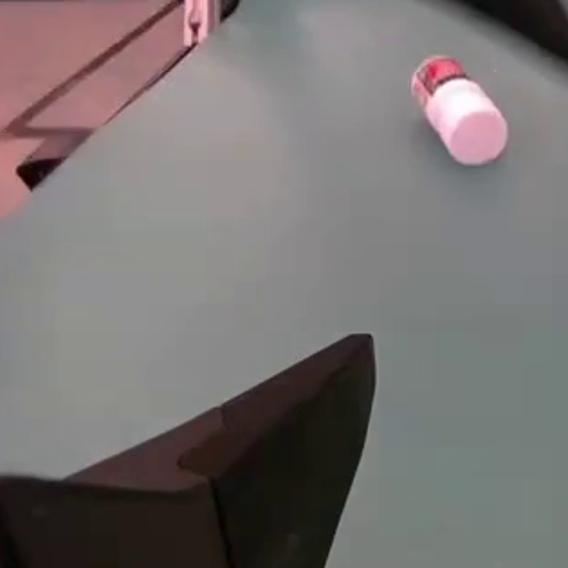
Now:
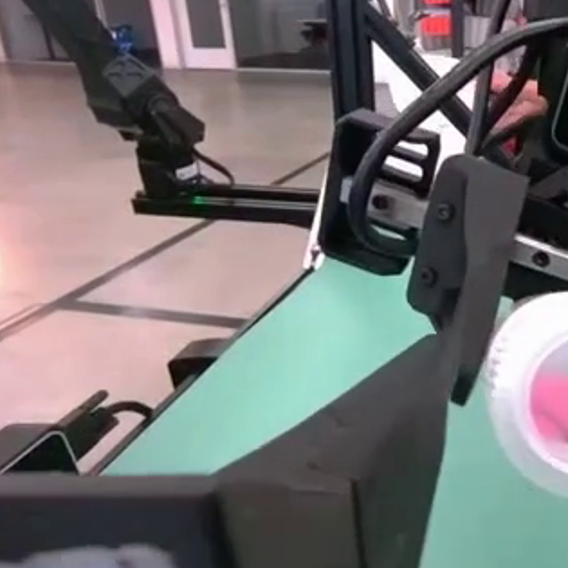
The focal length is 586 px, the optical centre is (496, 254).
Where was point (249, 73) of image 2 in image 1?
out of view
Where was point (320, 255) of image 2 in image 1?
[201, 26]
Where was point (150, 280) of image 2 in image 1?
[97, 96]
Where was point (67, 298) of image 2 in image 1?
[13, 124]
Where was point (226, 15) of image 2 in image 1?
out of view
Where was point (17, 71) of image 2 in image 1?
out of view
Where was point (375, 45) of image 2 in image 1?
out of view
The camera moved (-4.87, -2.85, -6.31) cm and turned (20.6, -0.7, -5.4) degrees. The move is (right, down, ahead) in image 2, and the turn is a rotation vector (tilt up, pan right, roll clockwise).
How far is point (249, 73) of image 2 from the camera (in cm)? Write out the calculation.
Same point in image 1: out of view, so can't triangulate
Estimated depth: about 514.6 cm
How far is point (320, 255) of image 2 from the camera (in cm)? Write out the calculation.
Same point in image 1: (201, 26)
Lens distortion: small
With the camera's turn undone = (201, 26) rotated by (-20.6, 0.7, 5.4) degrees = (243, 224)
Shift in x = 243 - 320 = -77 px
Pixels from centre = 243 - 496 = -253 px
Depth = (focal length * move right - pixels from centre * move ahead) / shift = (586 * (-4.87) - (-253) * (-6.31)) / (-77) = (-2853.82 - 1596.43) / (-77) = -4450.25 / (-77) = 57.8 cm
